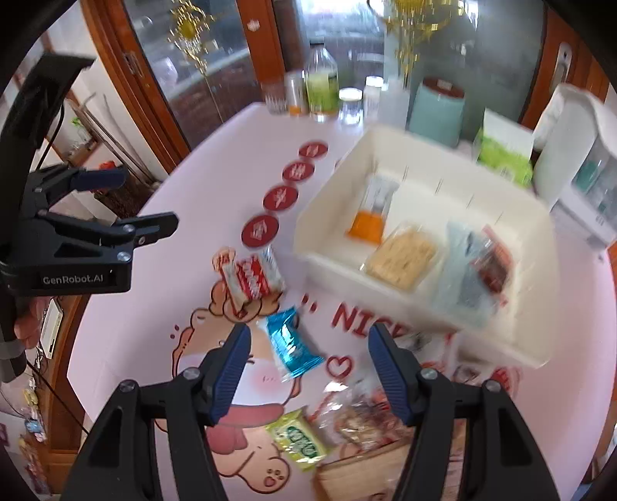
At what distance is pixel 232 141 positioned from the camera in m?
0.469

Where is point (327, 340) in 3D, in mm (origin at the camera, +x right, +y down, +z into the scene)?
(21, 85, 256)

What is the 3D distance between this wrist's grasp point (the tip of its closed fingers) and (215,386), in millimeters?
68

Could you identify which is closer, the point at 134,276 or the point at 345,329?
the point at 345,329

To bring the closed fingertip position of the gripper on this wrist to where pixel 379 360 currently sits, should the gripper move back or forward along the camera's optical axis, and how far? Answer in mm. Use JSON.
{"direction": "back", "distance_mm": 31}

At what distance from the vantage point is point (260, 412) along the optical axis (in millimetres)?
225

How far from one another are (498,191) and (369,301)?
26.2 centimetres

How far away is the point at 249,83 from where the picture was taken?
1.317 metres

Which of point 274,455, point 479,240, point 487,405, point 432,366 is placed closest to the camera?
point 487,405

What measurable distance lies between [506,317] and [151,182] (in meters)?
1.708

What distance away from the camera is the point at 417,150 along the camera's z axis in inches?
11.48

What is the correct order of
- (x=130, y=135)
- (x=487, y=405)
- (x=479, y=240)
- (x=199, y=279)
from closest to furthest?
1. (x=487, y=405)
2. (x=479, y=240)
3. (x=199, y=279)
4. (x=130, y=135)

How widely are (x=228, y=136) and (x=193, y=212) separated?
0.241m

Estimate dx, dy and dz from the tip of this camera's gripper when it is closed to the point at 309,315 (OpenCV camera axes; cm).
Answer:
(-0.1, 2.3, 14.3)

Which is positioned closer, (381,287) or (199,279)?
(381,287)

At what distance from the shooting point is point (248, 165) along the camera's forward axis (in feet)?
1.357

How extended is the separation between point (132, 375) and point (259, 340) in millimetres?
223

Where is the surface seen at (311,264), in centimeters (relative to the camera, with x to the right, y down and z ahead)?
(0.2, -0.1, 22.5)

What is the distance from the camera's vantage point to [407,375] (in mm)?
75

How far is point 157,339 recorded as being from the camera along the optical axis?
276 mm

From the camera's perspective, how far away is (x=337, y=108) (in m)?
0.440

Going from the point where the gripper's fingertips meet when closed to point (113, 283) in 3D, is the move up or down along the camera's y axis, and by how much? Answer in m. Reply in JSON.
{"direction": "up", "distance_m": 0.027}

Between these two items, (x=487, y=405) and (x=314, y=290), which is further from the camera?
(x=314, y=290)

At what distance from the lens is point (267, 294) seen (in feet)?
0.946

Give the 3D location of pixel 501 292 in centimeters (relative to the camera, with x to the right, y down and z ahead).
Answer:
(22.3, 3.2, 20.6)

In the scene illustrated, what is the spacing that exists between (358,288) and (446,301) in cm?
11.1

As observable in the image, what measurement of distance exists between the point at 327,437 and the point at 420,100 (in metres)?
0.548
